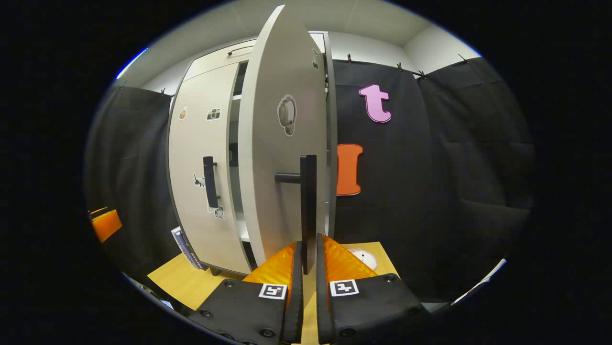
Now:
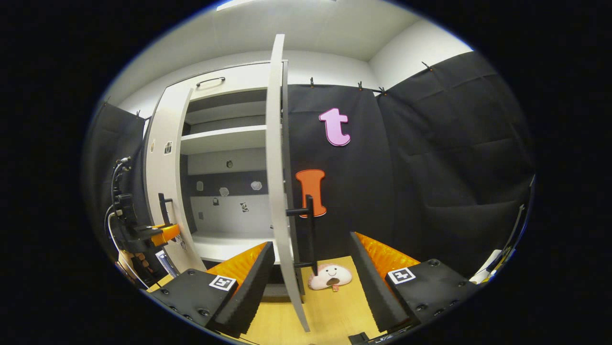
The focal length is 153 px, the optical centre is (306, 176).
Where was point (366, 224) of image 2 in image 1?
[399, 209]
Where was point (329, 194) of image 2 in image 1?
[366, 172]
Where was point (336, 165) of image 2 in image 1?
[375, 142]
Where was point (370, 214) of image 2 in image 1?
[404, 200]
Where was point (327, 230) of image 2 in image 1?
[359, 211]
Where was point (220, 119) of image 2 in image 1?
hidden
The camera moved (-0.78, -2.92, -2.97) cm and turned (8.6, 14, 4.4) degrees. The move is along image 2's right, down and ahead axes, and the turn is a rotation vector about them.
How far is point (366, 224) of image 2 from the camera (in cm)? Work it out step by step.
Match in image 1: (399, 209)
Lens distortion: too large to triangulate
Depth ≈ 83.9 cm
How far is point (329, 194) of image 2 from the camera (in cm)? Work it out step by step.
Match in image 1: (366, 172)
Lens distortion: small
With the camera's turn undone = (366, 172) rotated by (-8.6, -14, -4.4) degrees = (326, 192)
Parallax in x = 326 - 329 = -3 px, too small to triangulate
Depth ≈ 81.3 cm
